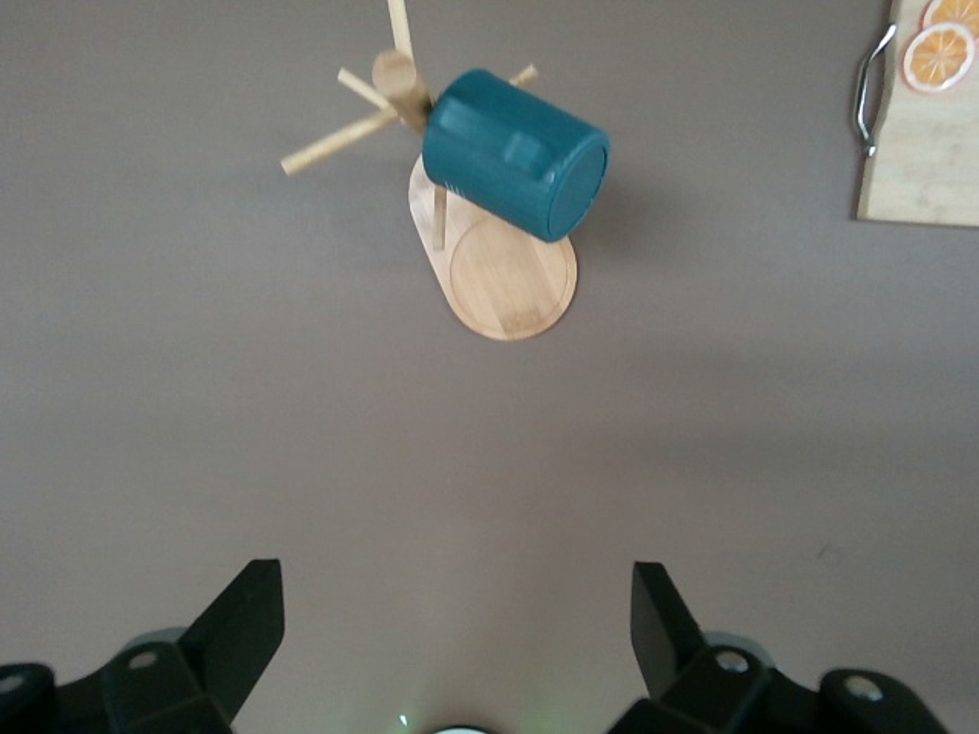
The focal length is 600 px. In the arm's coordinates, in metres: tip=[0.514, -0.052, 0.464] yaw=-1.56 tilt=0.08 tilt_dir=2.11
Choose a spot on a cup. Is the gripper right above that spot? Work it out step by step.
Cup: at (511, 133)
Going straight down, the gripper lands at: (514, 376)
Gap right in the image: about 0.010 m
Gap up in the image: about 0.176 m
Image right, in the arm's axes = (cos(yaw), sin(yaw)) = (cos(-1.56), sin(-1.56)) = (0.011, -1.000)
Image up, in the arm's axes = (-sin(yaw), cos(yaw)) = (1.000, 0.011)
Move = gap right * image right + gap up * image up = 0.010 * (0.011, -1.000) + 0.176 * (1.000, 0.011) = (0.176, -0.008) m
New position = tip + move = (0.514, -0.052) + (0.176, -0.008) = (0.690, -0.060) m
Length of the move = sqrt(0.176^2 + (-0.008)^2) = 0.176 m
Lined up (within 0.02 m)? 0.176 >= 0.02, so no
